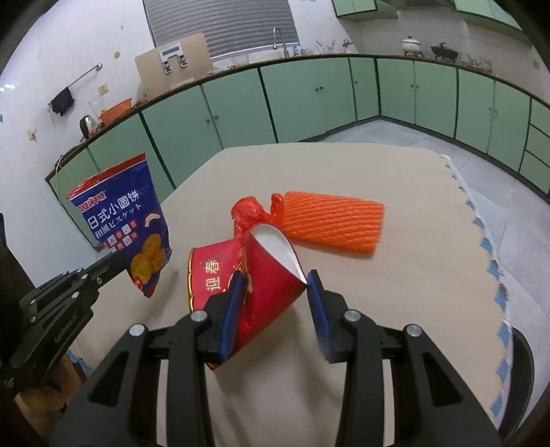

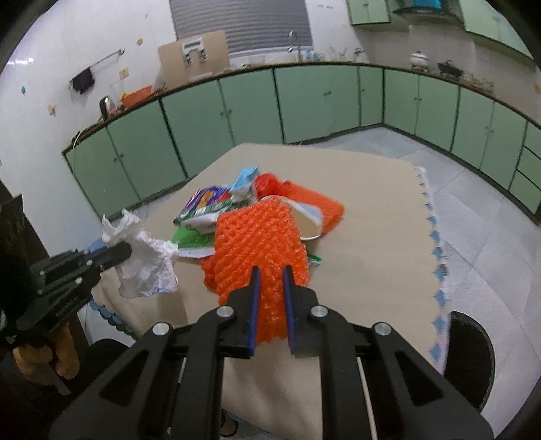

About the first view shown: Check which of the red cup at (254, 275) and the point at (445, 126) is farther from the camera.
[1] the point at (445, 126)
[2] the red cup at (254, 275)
[1]
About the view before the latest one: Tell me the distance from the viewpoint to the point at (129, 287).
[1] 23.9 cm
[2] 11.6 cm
[1]
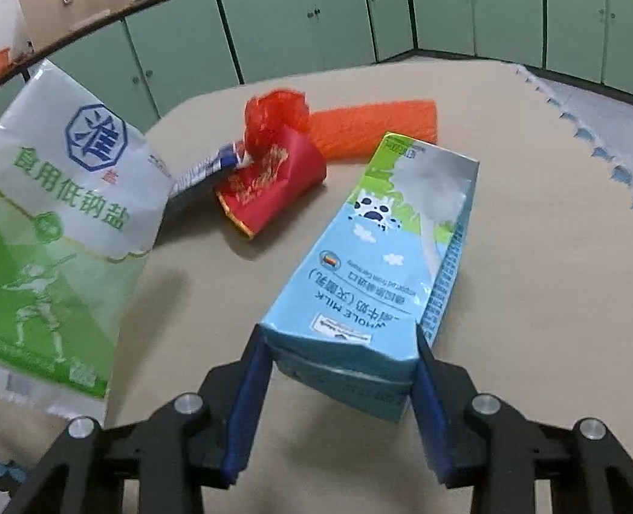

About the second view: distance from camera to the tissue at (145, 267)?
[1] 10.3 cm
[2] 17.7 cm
[2]
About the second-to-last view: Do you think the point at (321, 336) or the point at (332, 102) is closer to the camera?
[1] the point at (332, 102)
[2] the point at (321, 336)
[2]
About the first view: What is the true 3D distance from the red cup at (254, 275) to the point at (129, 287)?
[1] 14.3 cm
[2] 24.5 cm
[2]
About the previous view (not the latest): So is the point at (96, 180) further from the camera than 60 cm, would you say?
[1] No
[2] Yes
[2]
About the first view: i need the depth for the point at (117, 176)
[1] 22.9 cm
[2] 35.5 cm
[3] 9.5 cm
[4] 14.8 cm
[4]
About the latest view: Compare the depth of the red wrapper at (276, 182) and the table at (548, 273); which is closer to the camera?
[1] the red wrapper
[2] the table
[2]
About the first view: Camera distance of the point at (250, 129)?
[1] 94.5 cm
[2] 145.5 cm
[2]
